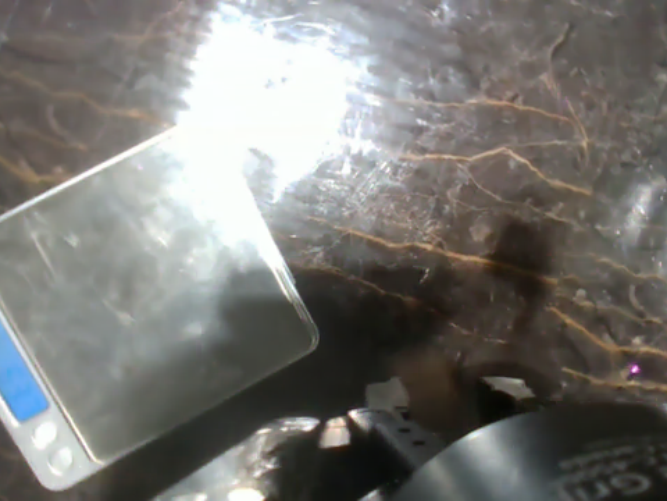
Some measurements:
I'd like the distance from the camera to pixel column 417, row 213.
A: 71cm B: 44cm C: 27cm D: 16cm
C

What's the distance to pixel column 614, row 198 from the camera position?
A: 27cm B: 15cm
A

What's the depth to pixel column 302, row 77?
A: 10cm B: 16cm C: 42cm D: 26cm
D

